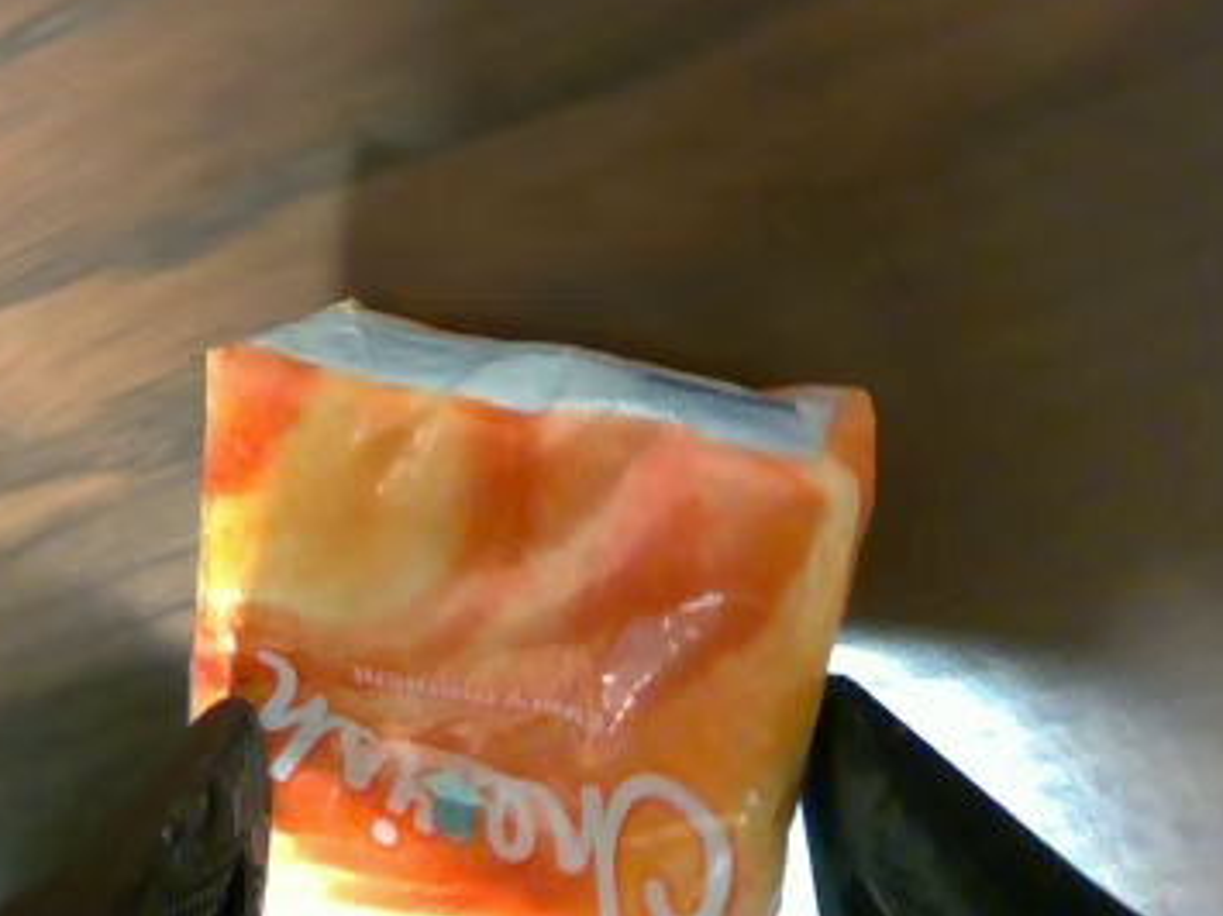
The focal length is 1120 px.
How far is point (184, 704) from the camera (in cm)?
13.0
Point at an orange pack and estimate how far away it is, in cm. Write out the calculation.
Position in the image: (532, 549)
Edge pixels: (197, 641), (823, 681)
Apparent size = sqrt((823 - 197)**2 + (681 - 641)**2) = 627 px
Physical size ~ 5.2 cm
Depth = focal length * physical size / apparent size = 1120 * 5.2 / 627 = 9.3 cm
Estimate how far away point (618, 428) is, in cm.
8.7
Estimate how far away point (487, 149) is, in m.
0.107
